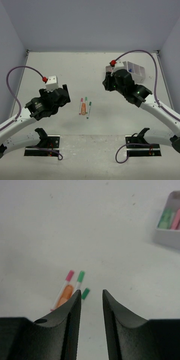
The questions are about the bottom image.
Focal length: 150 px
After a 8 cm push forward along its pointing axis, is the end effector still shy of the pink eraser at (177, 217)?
Yes
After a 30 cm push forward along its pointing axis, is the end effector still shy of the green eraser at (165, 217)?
No
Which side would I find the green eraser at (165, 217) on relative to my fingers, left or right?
right
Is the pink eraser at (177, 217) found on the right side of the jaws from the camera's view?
Yes
